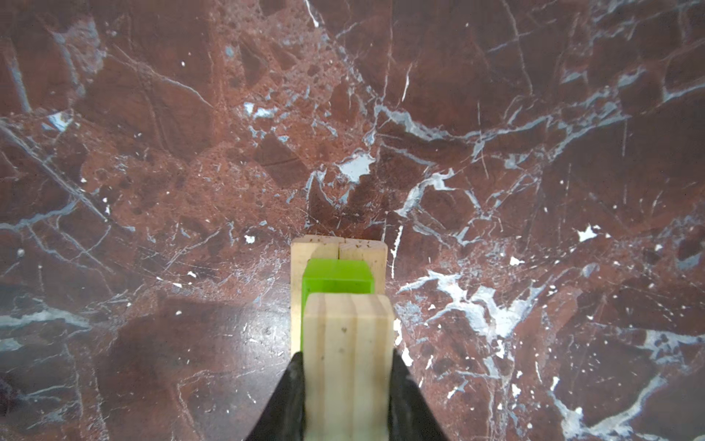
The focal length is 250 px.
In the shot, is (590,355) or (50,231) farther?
(590,355)

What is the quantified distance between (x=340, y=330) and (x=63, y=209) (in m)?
0.186

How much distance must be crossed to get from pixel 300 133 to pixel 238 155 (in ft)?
0.128

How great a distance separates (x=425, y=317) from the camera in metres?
0.166

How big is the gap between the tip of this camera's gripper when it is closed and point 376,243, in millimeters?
64

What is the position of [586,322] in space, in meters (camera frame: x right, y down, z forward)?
(0.168, 0.064, 0.171)

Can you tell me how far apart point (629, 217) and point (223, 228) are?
263 mm

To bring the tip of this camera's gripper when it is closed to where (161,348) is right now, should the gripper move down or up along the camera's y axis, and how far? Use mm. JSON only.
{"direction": "down", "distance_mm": 26}

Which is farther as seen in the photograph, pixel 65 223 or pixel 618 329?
pixel 618 329

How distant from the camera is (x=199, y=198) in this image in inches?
5.96

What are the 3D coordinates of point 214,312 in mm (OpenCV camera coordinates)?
(-83, 55, 160)

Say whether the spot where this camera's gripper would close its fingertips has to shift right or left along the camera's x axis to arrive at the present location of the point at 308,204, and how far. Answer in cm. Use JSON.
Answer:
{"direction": "left", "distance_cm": 2.1}

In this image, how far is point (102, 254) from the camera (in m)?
0.153

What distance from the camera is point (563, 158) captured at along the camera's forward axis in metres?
0.157

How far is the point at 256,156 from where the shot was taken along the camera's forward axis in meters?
0.150

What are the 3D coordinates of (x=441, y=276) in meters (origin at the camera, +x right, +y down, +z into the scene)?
(0.064, 0.034, 0.163)

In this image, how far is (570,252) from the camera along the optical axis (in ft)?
0.539

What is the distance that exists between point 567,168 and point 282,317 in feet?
0.669

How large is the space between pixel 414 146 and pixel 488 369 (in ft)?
0.499

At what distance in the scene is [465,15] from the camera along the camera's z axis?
14.5 centimetres

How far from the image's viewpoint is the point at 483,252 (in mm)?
162

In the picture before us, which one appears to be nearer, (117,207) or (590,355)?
(117,207)

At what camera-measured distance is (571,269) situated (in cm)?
16.6

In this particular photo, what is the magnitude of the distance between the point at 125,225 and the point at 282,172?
10.1cm

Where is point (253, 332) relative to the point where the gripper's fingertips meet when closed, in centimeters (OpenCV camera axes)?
(-5.8, 1.7, 6.8)
